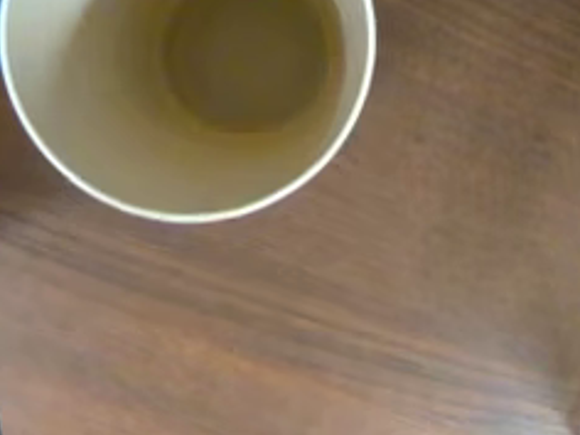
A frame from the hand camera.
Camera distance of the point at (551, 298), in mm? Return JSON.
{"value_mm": 375}
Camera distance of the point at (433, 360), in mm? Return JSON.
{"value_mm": 383}
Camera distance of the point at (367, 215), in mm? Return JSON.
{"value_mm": 373}
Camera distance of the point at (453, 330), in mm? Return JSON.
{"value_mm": 381}
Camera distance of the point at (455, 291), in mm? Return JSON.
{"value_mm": 377}
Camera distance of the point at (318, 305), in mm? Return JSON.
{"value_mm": 382}
